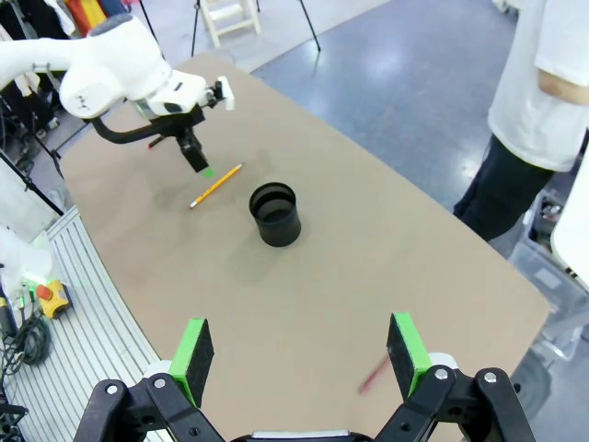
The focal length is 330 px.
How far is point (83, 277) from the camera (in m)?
0.803
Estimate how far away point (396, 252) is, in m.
0.606
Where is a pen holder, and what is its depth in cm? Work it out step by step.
Pixel: (272, 202)
Edges: (264, 184), (290, 243)
Apparent size = √((290 − 264)² + (243 − 184)²) = 64 px
Physical size ≈ 12.1 cm
Distance from the camera = focal length × physical size / apparent size = 330 × 12.1 / 64 = 62.4 cm
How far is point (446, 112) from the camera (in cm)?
200.5
